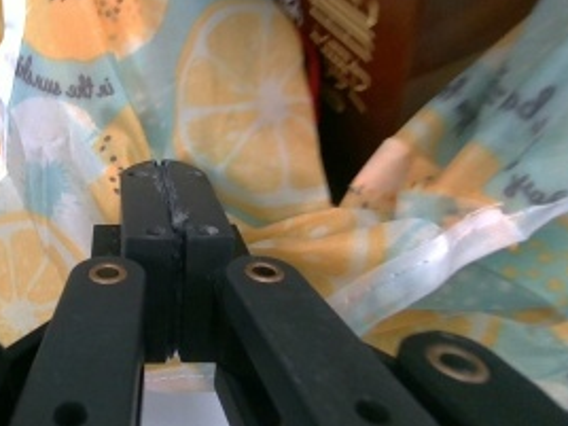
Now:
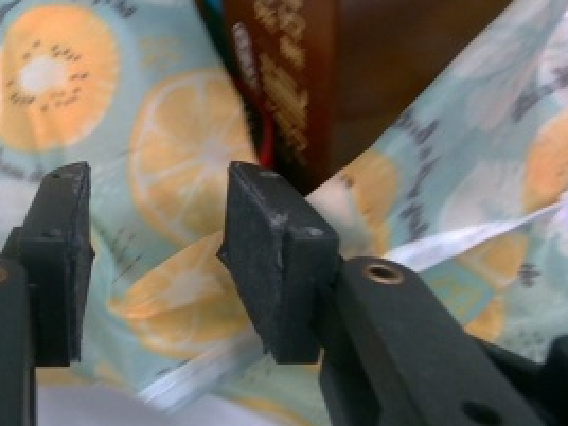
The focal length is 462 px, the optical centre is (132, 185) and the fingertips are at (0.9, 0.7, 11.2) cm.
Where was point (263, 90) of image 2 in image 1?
[311, 15]
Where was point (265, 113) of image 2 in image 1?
[312, 46]
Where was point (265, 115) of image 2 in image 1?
[312, 49]
